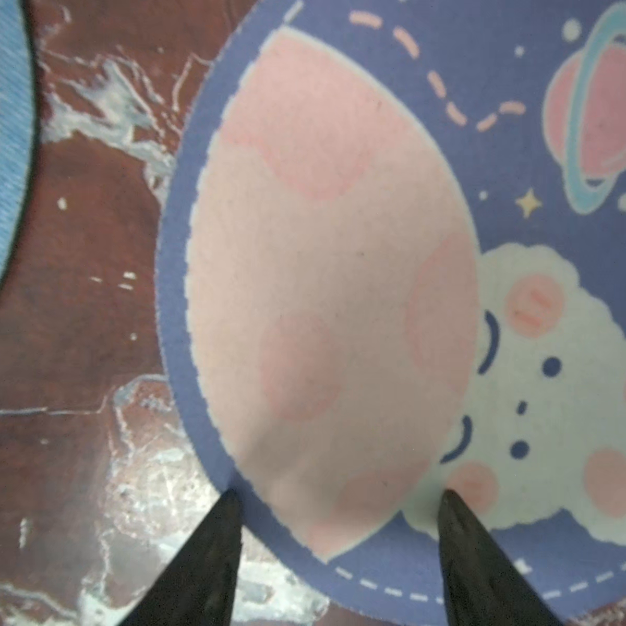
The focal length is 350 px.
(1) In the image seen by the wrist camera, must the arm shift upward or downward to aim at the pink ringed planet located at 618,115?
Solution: Up.
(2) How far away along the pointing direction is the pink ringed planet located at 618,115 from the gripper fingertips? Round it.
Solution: 3 centimeters.
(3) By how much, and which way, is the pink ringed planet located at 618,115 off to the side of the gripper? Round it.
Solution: Right 7 centimeters.
